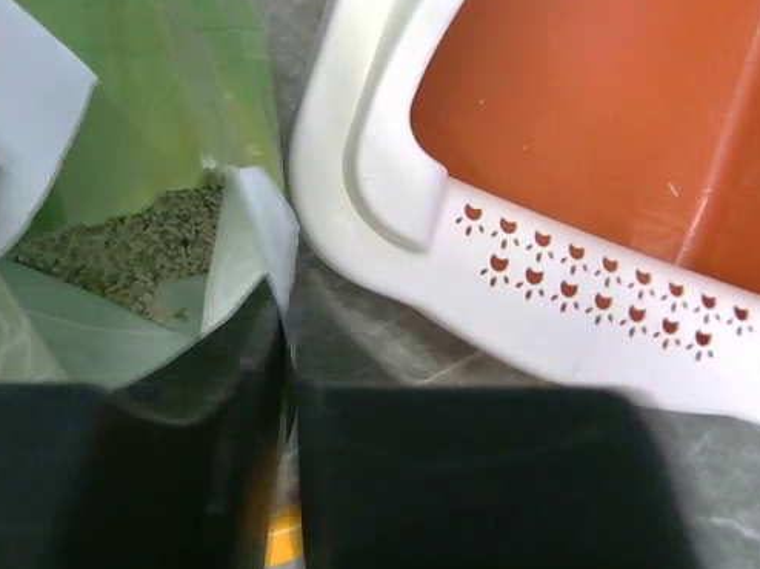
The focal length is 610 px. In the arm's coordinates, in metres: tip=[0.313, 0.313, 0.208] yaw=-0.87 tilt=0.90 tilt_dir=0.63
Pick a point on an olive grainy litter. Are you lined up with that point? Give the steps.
Olive grainy litter: at (119, 259)
Going straight down, the gripper lands at: (276, 245)
Offset right in the image ≈ -0.082 m
Offset up in the image ≈ -0.006 m
Image right, in the arm's axes = (cos(yaw), sin(yaw)) = (cos(-0.87), sin(-0.87)) = (0.645, -0.764)
Image up, in the arm's axes = (-sin(yaw), cos(yaw)) = (0.764, 0.645)
Move = offset right × image right + offset up × image up = -0.082 × (0.645, -0.764) + (-0.006) × (0.764, 0.645) = (-0.057, 0.059) m
Goal = tip + move = (0.313, 0.313) + (-0.057, 0.059) = (0.256, 0.372) m
Length of the move = √((-0.057)² + 0.059²) = 0.082 m
Lined up (within 0.02 m)? 0.082 ≥ 0.02, so no
